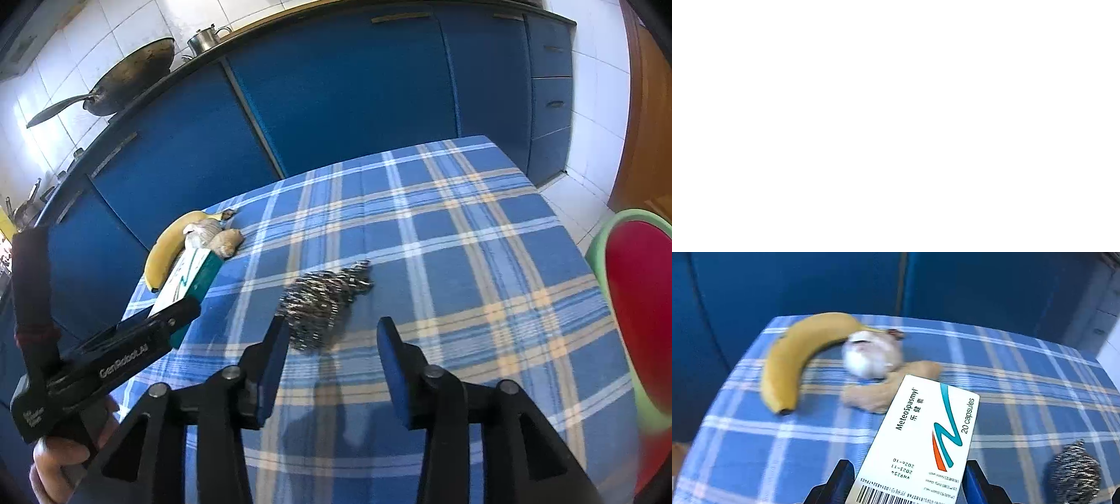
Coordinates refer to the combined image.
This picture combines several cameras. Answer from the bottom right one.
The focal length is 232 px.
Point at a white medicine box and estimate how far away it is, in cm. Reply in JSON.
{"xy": [919, 459], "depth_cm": 11.1}
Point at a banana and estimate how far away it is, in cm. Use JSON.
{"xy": [791, 362], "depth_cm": 18.8}
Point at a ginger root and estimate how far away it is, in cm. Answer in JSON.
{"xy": [873, 396], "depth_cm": 18.2}
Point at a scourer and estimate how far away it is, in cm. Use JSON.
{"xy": [1072, 477], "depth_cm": 13.3}
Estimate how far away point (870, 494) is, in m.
0.100
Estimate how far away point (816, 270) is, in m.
0.318
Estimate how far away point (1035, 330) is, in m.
0.645
